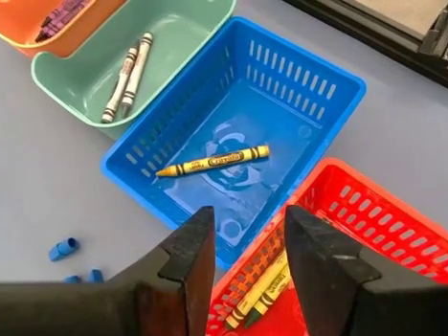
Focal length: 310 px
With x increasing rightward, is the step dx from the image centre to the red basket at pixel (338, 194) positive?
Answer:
Yes.
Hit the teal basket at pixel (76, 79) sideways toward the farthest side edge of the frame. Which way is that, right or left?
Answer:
Right.
